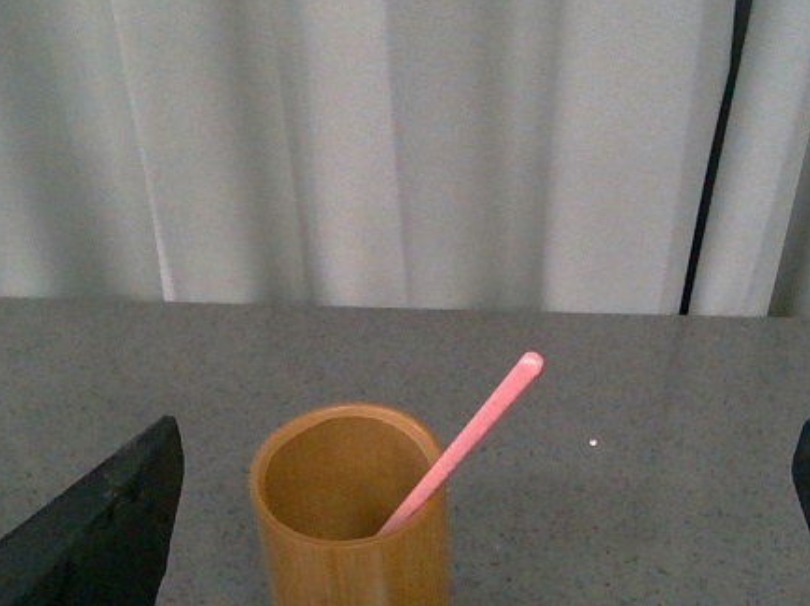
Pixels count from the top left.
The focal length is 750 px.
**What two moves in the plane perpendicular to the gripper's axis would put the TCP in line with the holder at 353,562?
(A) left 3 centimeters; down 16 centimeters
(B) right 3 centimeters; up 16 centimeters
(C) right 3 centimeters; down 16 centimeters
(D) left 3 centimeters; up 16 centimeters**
(A)

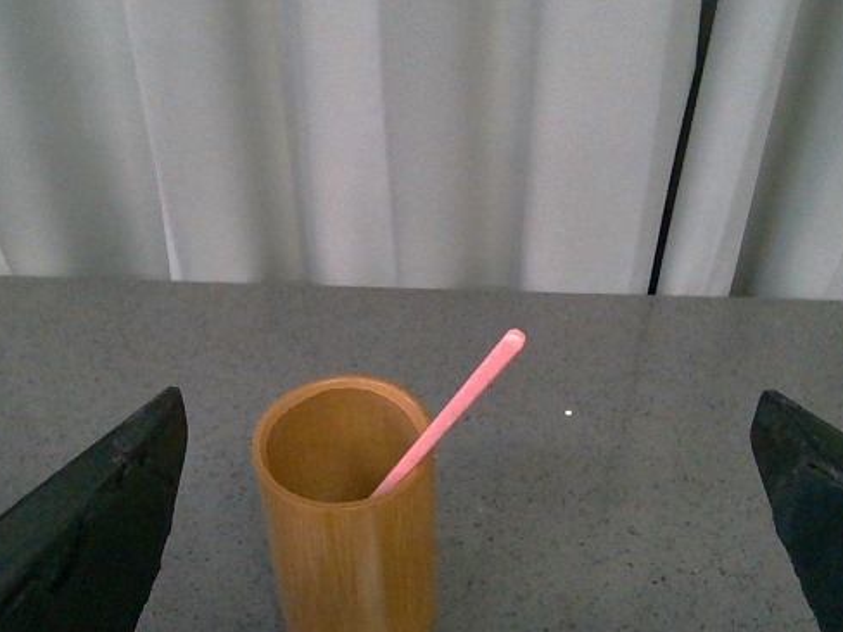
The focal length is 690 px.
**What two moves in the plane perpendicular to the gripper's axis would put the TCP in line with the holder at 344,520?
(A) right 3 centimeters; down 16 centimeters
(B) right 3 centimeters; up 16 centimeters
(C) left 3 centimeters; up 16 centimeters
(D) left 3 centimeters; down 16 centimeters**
(D)

